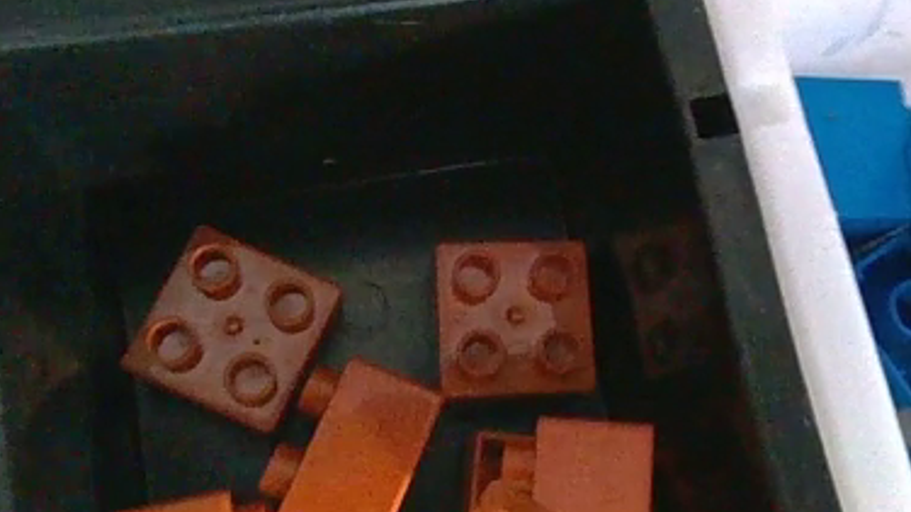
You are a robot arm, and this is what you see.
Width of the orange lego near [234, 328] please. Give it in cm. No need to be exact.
3 cm.
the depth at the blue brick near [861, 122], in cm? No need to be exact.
21 cm.
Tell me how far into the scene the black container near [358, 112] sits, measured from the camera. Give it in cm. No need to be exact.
18 cm.
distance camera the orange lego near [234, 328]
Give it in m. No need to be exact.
0.18 m.
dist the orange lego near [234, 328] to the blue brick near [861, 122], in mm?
136 mm.
